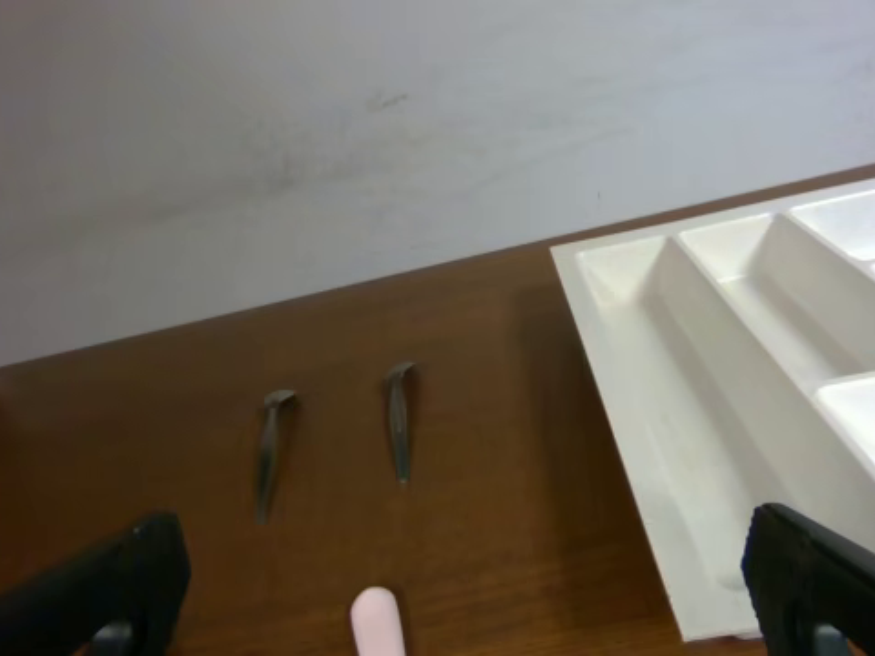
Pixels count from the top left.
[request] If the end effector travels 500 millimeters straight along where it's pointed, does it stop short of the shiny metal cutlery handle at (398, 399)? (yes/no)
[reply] No
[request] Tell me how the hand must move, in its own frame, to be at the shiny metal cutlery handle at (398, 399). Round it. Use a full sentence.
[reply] The fingertips will meet the shiny metal cutlery handle at (398, 399) after a gripper-frame move of 5 centimeters to the left, 16 centimeters down and 29 centimeters forward.
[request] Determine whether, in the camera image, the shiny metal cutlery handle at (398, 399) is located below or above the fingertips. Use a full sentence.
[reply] The shiny metal cutlery handle at (398, 399) appears above the fingertips in the camera image.
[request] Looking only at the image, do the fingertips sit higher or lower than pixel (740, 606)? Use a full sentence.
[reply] The fingertips are higher in the image.
